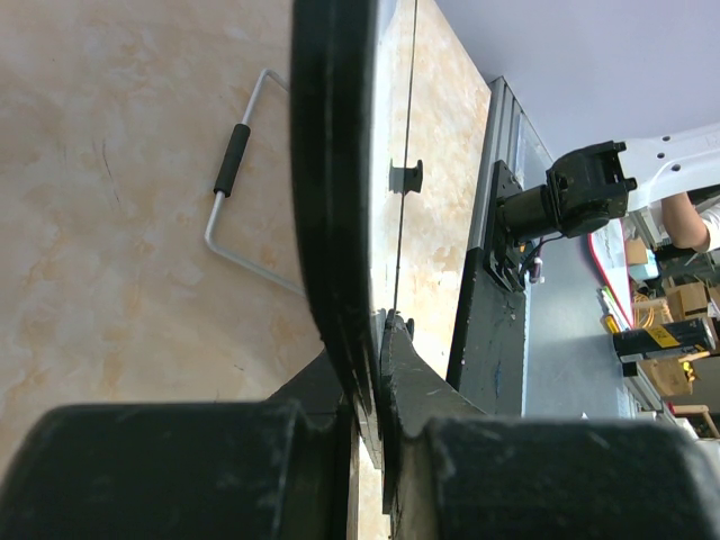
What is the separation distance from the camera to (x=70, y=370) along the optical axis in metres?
0.186

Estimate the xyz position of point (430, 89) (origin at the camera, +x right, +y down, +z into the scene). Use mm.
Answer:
(76, -215, 519)

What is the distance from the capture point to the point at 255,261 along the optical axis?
27.2cm

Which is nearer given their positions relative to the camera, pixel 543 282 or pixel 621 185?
pixel 621 185

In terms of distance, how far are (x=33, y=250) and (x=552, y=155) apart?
85.7 cm

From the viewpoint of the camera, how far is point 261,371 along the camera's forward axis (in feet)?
0.840

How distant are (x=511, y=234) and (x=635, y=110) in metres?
0.409

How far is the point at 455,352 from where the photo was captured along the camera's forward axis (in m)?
0.421

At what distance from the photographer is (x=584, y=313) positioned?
73.8cm

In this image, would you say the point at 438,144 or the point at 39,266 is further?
the point at 438,144

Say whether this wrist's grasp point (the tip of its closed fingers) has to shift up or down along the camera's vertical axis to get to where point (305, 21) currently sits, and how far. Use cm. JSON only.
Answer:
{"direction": "up", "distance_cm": 4.4}

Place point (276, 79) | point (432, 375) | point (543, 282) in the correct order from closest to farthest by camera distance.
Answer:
point (432, 375) < point (276, 79) < point (543, 282)

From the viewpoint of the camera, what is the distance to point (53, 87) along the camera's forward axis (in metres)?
0.209

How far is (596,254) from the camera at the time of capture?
2.863 feet

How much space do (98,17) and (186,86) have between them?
0.052 m

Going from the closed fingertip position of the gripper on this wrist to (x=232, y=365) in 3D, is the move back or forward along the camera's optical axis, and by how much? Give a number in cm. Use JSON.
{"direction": "forward", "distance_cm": 9.4}

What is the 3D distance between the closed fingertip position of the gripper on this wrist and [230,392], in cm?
12.5

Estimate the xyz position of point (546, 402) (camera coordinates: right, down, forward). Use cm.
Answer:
(22.0, 16.1, 53.4)

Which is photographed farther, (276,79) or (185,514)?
(276,79)

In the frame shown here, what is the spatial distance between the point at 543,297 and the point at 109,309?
56.2 cm

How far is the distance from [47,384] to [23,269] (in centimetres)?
4.9

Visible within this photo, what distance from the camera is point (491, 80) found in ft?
2.450

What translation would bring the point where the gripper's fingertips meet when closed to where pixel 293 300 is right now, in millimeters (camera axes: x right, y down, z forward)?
(-48, 1, 137)

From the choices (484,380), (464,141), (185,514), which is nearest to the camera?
(185,514)

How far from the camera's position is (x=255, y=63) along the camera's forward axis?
0.313 m

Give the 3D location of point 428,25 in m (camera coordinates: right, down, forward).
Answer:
(0.080, -0.315, 0.559)

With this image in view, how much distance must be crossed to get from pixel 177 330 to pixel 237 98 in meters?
0.161
